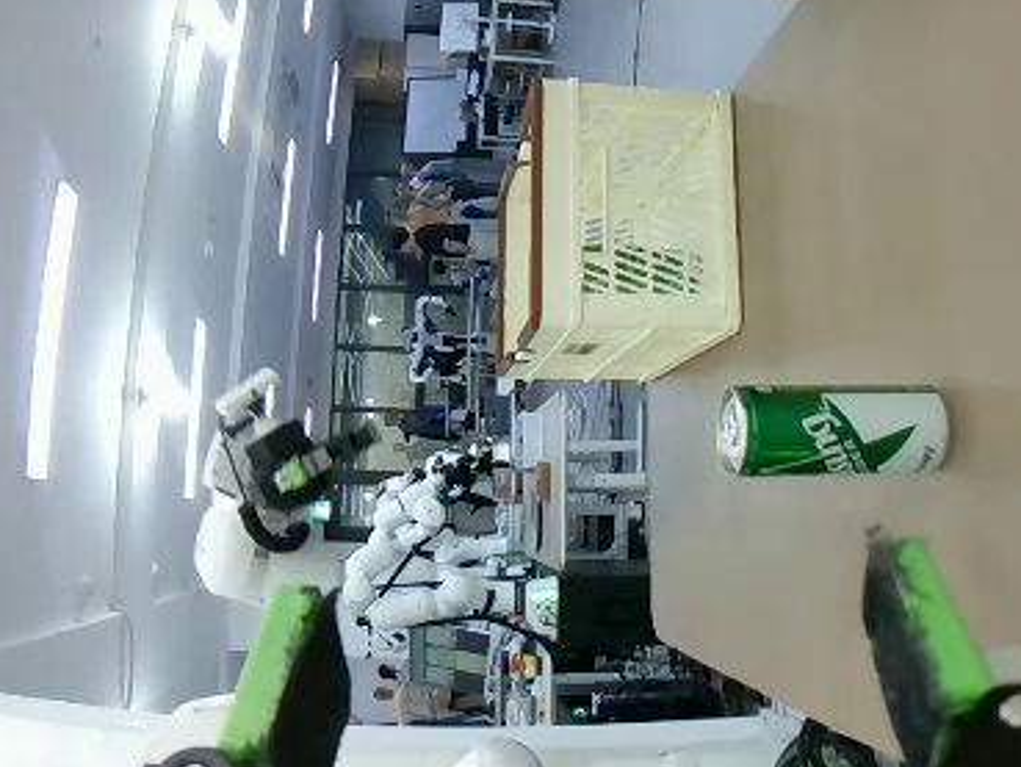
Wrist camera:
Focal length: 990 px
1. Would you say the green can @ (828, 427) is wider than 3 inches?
Nope.
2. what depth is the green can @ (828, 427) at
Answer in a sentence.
Looking through the camera, the green can @ (828, 427) is about 556 millimeters away.
